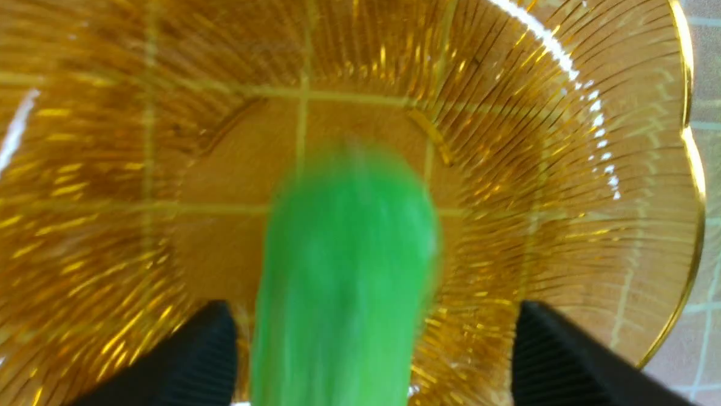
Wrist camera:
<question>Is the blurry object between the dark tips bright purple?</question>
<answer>No, it's green.</answer>
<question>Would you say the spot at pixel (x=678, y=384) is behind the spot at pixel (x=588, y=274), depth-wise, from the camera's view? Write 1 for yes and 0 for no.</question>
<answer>1</answer>
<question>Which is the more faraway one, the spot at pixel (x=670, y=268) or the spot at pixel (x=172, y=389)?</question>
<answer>The spot at pixel (x=670, y=268).</answer>
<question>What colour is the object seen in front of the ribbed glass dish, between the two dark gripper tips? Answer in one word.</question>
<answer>Green</answer>
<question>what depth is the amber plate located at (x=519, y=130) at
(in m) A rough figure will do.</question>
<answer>0.21 meters.</answer>
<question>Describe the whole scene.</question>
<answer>A see-through amber glass dish with fine ribs and a shiny rim fills most of the view, resting on a pale surface with a grid of lines. A blurry green object with a rounded end is in front of it, close to the camera. Two dark, out-of-focus gripper tips show at the bottom.</answer>
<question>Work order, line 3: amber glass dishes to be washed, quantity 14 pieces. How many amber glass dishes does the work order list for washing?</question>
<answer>14 pieces</answer>
